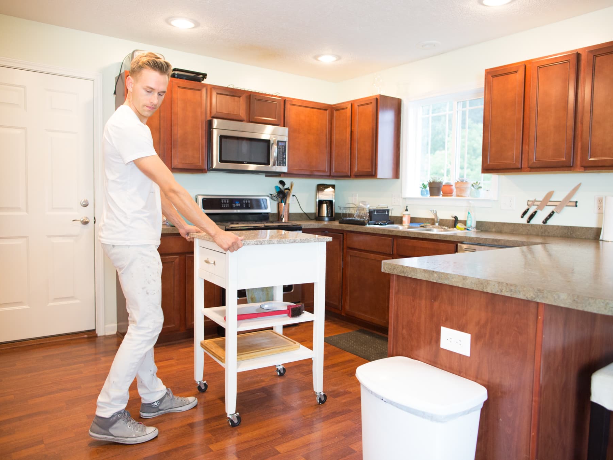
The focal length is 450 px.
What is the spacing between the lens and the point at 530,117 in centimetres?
298

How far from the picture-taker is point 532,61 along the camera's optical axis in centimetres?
297

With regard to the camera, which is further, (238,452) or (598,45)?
(598,45)

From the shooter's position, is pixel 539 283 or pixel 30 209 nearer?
pixel 539 283

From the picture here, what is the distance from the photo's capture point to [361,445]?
205 cm

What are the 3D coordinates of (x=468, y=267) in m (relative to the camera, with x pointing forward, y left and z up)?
(1.53, -0.55, -0.13)

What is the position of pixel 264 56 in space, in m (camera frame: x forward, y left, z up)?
(4.10, 0.39, 1.58)

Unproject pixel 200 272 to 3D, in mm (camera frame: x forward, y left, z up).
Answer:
(2475, 580, -232)

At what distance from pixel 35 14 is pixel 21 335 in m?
2.36

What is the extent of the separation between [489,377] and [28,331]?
345 centimetres

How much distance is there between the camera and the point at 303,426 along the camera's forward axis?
2.19 meters

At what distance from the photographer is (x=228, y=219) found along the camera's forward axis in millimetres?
4173

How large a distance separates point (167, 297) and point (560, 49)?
3361mm

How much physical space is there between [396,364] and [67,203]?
3119 mm

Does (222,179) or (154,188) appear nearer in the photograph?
(154,188)

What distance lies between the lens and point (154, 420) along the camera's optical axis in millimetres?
2226

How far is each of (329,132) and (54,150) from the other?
2.42 metres

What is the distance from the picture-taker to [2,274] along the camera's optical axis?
337 cm

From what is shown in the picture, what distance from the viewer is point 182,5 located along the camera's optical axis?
3013mm

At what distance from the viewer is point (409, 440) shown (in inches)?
47.7

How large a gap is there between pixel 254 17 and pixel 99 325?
269 cm

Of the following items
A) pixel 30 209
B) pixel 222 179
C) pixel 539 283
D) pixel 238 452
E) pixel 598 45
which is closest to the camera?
pixel 539 283

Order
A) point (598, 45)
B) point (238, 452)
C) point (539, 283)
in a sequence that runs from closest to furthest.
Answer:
point (539, 283) → point (238, 452) → point (598, 45)
